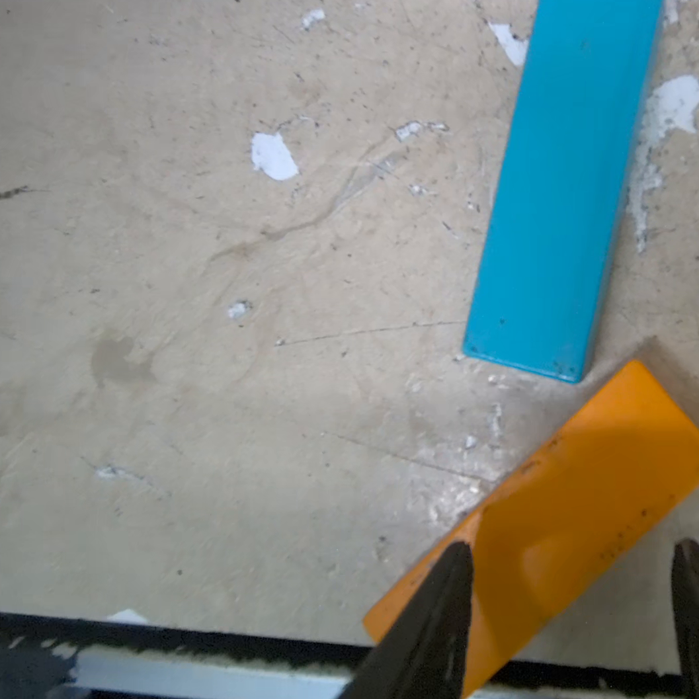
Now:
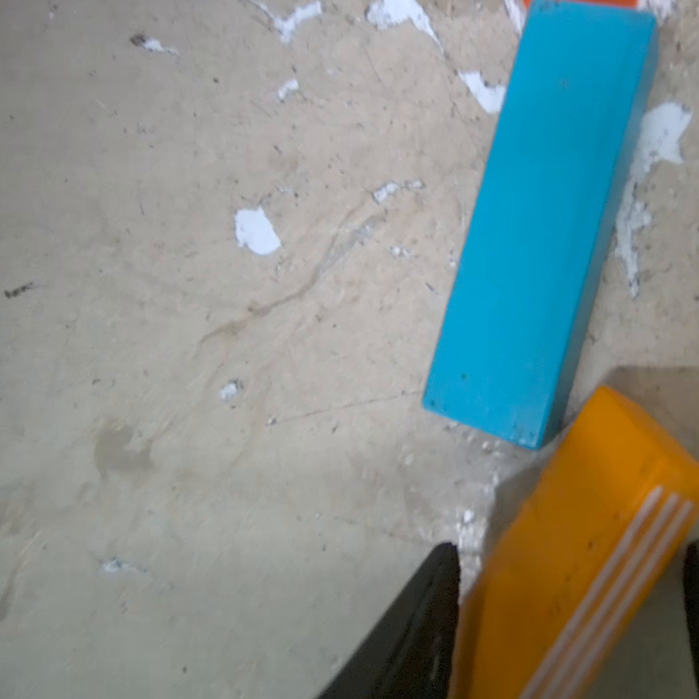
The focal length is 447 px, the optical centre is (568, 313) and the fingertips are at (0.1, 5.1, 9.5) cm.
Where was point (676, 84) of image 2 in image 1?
[695, 58]
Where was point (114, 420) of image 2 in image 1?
[113, 330]
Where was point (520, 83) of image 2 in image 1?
[549, 40]
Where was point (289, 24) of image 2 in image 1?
out of view
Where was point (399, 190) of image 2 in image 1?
[421, 130]
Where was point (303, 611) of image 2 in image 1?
[303, 522]
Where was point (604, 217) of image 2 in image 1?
[625, 177]
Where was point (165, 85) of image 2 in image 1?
out of view
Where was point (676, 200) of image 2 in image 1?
[686, 167]
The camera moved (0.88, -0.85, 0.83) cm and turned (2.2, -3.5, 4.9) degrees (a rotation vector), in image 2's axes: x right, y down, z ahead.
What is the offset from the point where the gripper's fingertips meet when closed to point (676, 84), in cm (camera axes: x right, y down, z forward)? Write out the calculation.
In image 1: (695, 58)
Lens distortion: small, but non-square pixels can throw off triangulation
Depth ≈ 10.8 cm
Right of the camera ≈ 2.6 cm
Down from the camera ≈ -5.2 cm
From the fingertips = (right, down, depth) - fingertips = (2.6, -5.2, 10.8) - (0.1, 5.1, 9.5) = (2.5, -10.3, 1.3) cm
Between the fingers? no
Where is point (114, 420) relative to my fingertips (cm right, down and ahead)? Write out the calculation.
In image 1: (113, 330)
Lens distortion: small
With the camera's turn undone = (113, 330) rotated by (-2.2, 3.5, -4.9) degrees = (167, 381)
Shift in x = 167 - 114 = 53 px
Pixels from centre = 167 - 568 = -401 px
Depth = (focal length * move right - pixels from centre * move ahead) / shift = (447 * 0.88 - (-401) * 0.83) / 53 = (393.36 - (-332.83)) / 53 = 726.19 / 53 = 13.7 cm
Right of the camera ≈ -14.0 cm
Down from the camera ≈ 3.1 cm
From the fingertips = (right, down, depth) - fingertips = (-14.0, 3.1, 13.7) - (0.1, 5.1, 9.5) = (-14.1, -2.0, 4.2) cm
Between the fingers? no
